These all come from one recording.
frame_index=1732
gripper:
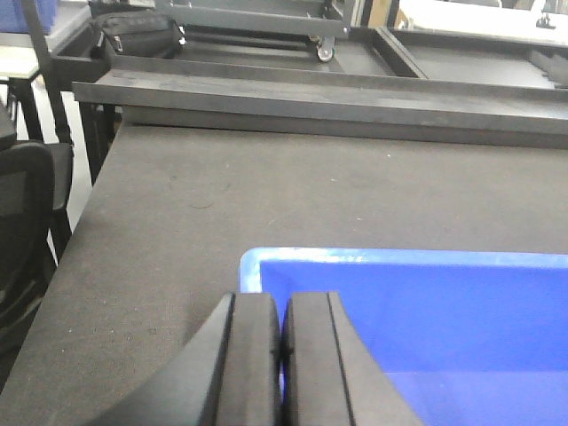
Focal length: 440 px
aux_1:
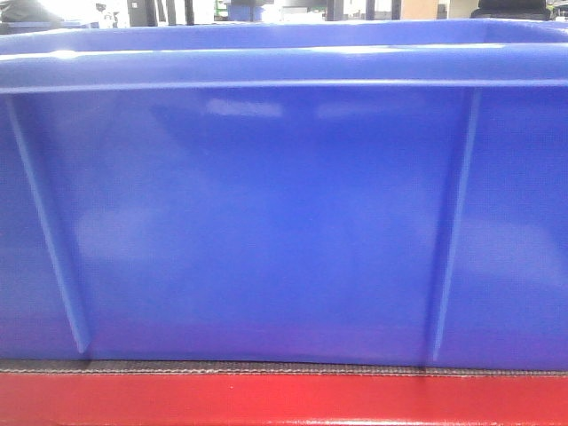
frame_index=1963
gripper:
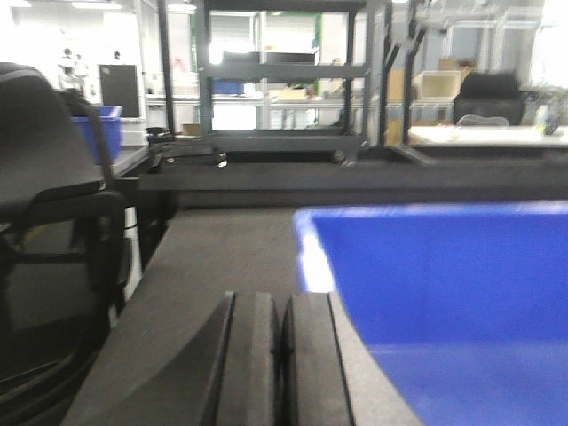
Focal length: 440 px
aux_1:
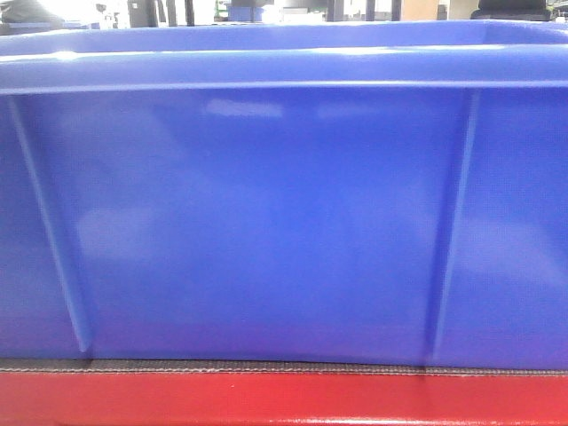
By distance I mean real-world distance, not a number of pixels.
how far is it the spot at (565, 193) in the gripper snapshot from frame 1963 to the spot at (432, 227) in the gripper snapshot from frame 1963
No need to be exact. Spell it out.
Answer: eighty centimetres
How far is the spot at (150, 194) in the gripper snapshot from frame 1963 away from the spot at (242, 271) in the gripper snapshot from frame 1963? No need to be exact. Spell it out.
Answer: sixty-six centimetres
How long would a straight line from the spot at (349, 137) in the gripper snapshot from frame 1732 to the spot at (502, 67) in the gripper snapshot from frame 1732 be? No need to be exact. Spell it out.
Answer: one hundred twenty-two centimetres
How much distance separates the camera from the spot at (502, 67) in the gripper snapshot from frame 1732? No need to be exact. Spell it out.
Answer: one hundred eighty-one centimetres
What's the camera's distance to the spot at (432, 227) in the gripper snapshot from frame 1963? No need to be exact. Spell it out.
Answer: forty-six centimetres
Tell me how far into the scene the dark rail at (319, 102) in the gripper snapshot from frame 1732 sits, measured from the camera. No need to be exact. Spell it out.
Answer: ninety centimetres
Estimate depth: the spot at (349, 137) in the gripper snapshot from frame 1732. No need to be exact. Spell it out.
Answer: ninety-six centimetres
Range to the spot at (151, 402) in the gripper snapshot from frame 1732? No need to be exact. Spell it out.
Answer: seven centimetres
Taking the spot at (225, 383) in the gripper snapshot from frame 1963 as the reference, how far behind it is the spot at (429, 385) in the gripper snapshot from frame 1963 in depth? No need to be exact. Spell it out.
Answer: thirty-seven centimetres
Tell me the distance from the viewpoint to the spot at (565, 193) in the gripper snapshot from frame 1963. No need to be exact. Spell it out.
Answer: one hundred six centimetres
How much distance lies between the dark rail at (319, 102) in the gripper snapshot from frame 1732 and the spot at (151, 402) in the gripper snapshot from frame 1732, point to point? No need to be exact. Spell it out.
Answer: eighty-seven centimetres
